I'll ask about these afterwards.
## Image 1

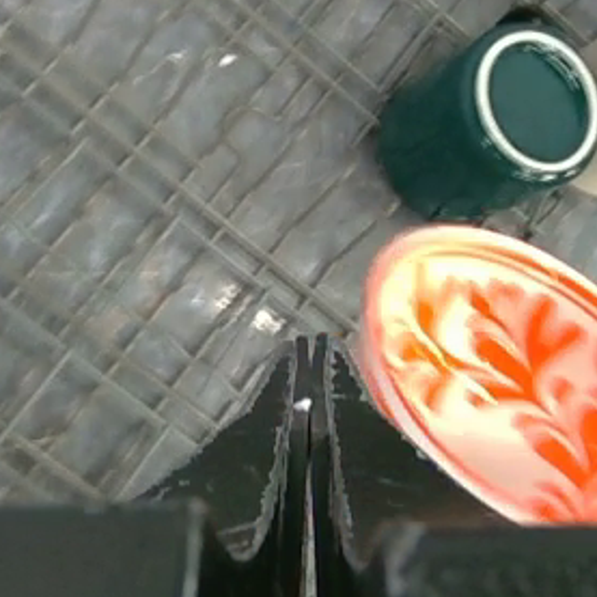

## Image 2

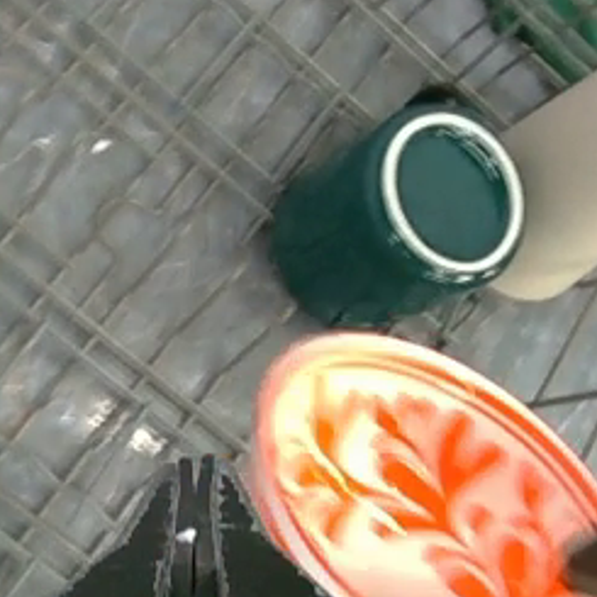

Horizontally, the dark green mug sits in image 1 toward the right.
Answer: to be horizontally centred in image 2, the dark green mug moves left.
